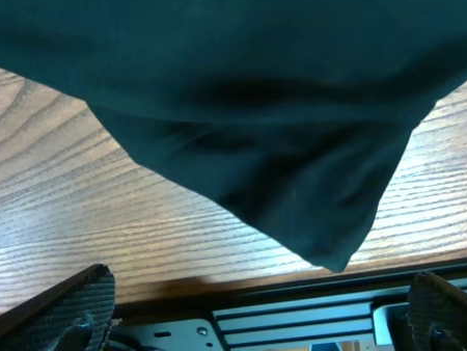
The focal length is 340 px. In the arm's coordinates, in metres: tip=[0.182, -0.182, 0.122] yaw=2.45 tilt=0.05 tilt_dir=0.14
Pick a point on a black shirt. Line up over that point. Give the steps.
Black shirt: at (273, 133)
Spot straight below the gripper: (270, 122)
Offset right in the picture ≈ 0.002 m
Offset up in the picture ≈ -0.009 m
Picture right, in the arm's axes = (cos(yaw), sin(yaw)) = (cos(2.45), sin(2.45)) = (-0.770, 0.638)
Picture up, in the arm's axes = (-sin(yaw), cos(yaw)) = (-0.638, -0.770)
Move = offset right × picture right + offset up × picture up = 0.002 × (-0.770, 0.638) + (-0.009) × (-0.638, -0.770) = (0.004, 0.008) m
Target = tip + move = (0.182, -0.182) + (0.004, 0.008) = (0.186, -0.174) m
Distance to move = √(0.004² + 0.008²) = 0.009 m
Already lined up (within 0.02 m)? 0.009 < 0.02, so yes
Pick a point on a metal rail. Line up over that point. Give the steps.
Metal rail: at (347, 315)
Spot straight below the gripper: (270, 122)
Offset right in the picture ≈ 0.066 m
Offset up in the picture ≈ -0.161 m
Picture right, in the arm's axes = (cos(yaw), sin(yaw)) = (cos(2.45), sin(2.45)) = (-0.770, 0.638)
Picture up, in the arm's axes = (-sin(yaw), cos(yaw)) = (-0.638, -0.770)
Move = offset right × picture right + offset up × picture up = 0.066 × (-0.770, 0.638) + (-0.161) × (-0.638, -0.770) = (0.052, 0.166) m
Target = tip + move = (0.182, -0.182) + (0.052, 0.166) = (0.234, -0.016) m
Distance to move = √(0.052² + 0.166²) = 0.174 m
Already lined up (within 0.02 m)? 0.174 ≥ 0.02, so no
